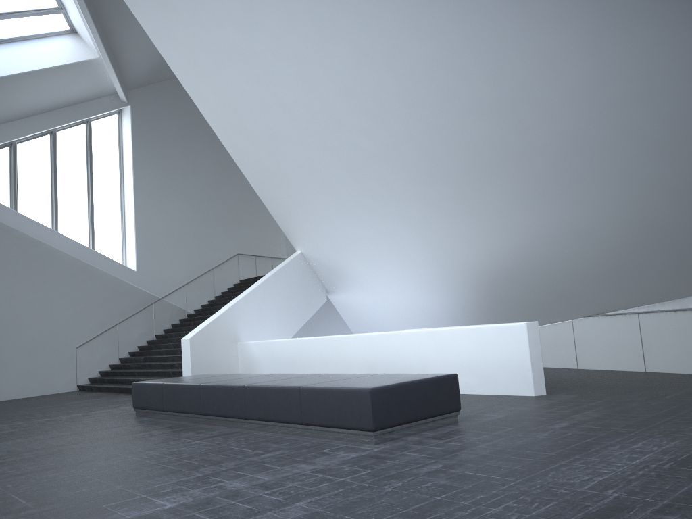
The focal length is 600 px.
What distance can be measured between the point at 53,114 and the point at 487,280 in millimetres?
14010

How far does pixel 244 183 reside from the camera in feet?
84.7

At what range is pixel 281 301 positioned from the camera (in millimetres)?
17093

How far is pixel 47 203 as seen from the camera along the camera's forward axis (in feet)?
60.8

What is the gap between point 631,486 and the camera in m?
3.97

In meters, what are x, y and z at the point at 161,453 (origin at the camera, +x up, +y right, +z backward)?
(-2.11, -2.00, -6.52)

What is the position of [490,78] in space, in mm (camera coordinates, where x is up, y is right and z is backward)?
(2674, 2126, -8831)

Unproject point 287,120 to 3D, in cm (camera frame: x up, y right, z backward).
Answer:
(300, -126, -1293)

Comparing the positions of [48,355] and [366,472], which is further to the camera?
[48,355]

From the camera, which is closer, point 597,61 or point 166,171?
point 597,61

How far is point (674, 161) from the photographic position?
8.19 metres

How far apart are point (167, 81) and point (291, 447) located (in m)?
19.5

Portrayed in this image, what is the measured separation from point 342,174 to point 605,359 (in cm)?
672

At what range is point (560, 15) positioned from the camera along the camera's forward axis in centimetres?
742

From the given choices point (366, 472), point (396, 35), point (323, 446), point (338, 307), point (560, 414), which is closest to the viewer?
point (366, 472)

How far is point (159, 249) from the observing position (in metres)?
21.3

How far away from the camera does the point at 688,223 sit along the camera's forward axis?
8.92 meters

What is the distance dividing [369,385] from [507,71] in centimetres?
502

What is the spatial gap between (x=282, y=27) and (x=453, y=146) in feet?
12.0

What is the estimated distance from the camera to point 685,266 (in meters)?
9.69

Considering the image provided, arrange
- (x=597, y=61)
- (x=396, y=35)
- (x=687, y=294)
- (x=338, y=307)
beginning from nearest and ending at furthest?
(x=597, y=61)
(x=396, y=35)
(x=687, y=294)
(x=338, y=307)

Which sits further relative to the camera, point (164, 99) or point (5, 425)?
point (164, 99)

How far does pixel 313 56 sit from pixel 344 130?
1770 mm
